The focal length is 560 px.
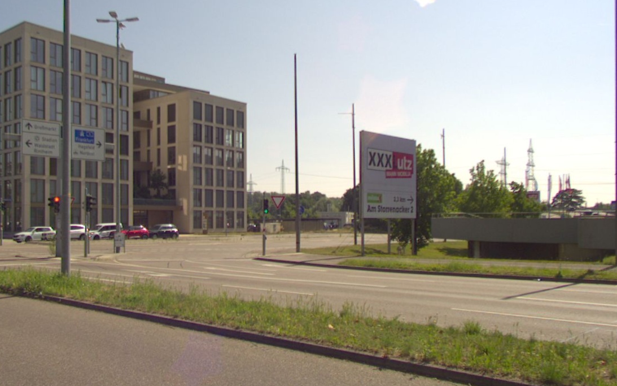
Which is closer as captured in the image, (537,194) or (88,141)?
(88,141)

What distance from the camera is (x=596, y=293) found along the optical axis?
1422 centimetres

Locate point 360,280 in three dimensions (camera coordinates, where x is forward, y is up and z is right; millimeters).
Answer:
(17927, -2648, 1580)

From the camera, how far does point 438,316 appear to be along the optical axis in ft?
31.6

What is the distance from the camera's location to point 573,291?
48.2 feet

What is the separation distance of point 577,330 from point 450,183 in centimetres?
3571

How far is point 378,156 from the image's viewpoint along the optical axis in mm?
29527

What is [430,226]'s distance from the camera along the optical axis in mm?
43747

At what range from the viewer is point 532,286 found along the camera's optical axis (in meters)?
16.3

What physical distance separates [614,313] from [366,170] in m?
18.6

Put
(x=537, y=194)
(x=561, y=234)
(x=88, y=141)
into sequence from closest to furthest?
1. (x=88, y=141)
2. (x=561, y=234)
3. (x=537, y=194)

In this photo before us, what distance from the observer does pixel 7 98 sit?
68805mm

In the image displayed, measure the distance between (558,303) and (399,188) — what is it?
19.2 m

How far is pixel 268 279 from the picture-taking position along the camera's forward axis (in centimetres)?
1782

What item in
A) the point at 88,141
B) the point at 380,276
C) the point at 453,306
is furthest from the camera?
the point at 88,141

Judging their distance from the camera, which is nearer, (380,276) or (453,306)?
(453,306)

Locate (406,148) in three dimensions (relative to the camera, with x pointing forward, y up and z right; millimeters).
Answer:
(31688, 2327, 5151)

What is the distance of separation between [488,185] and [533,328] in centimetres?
4833

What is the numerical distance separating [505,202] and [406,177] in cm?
2630

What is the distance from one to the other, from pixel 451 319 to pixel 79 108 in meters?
73.3

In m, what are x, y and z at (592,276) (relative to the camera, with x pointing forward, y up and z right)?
(17.95, -2.40, 8.20)

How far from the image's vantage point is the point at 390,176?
30.4m
